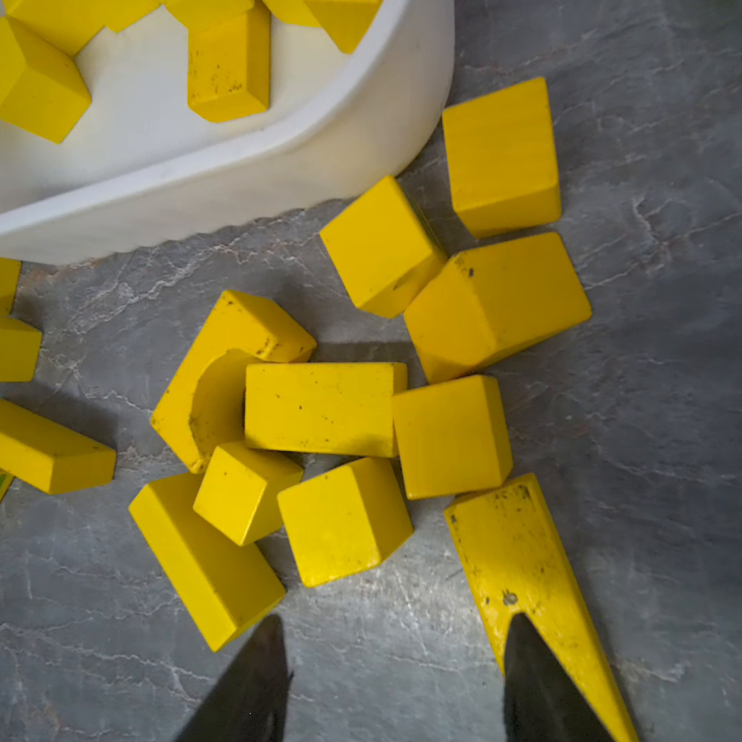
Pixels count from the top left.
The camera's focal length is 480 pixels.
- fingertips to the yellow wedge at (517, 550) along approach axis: 0.044 metres
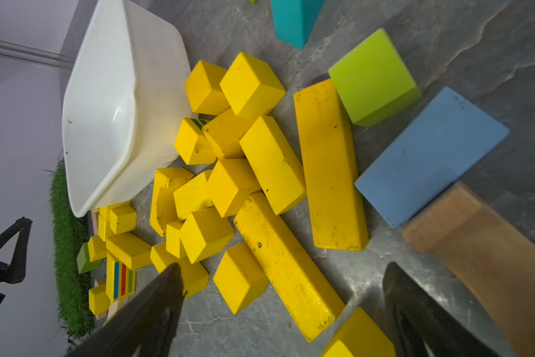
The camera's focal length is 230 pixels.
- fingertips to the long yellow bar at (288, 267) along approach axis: 0.039 metres
